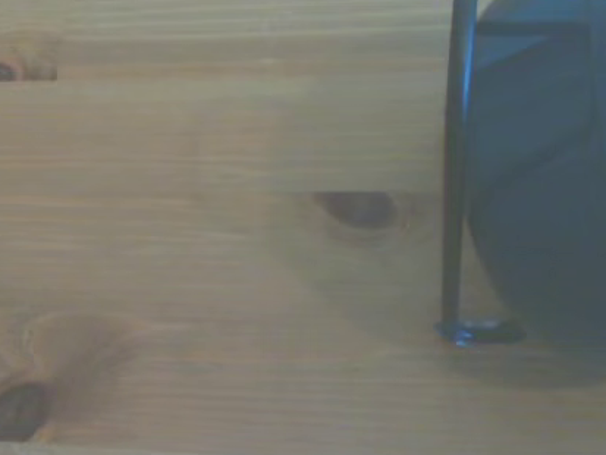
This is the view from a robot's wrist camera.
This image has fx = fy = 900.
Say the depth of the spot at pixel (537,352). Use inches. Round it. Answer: 11 in
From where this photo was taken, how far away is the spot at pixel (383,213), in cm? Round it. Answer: 31 cm
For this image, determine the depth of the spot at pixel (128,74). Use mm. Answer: 345 mm
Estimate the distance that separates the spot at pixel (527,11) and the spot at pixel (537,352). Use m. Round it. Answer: 0.12 m
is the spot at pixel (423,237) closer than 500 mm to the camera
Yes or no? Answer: yes
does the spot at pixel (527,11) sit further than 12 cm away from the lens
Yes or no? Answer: yes
